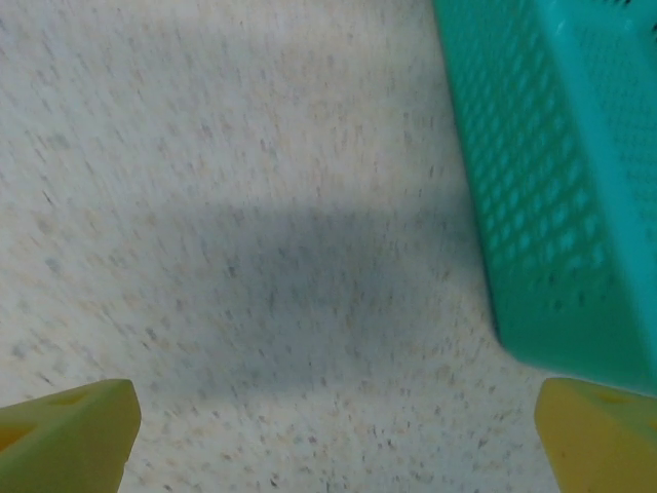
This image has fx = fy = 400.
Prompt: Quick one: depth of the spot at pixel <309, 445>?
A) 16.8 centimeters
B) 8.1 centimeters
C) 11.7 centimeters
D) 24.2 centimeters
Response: A

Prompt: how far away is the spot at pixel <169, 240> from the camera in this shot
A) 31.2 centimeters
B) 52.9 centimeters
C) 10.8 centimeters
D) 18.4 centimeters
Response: D

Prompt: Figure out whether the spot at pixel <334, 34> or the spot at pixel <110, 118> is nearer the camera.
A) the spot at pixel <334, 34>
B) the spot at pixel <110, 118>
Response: B

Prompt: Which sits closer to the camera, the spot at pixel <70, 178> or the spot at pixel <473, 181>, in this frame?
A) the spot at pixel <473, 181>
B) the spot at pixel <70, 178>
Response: B

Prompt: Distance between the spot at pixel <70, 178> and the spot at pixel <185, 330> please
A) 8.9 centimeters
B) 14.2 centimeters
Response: A

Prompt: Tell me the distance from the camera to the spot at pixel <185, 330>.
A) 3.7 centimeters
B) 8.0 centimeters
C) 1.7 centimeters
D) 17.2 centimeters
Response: D

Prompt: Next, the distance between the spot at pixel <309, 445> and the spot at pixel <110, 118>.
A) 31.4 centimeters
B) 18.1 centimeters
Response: B

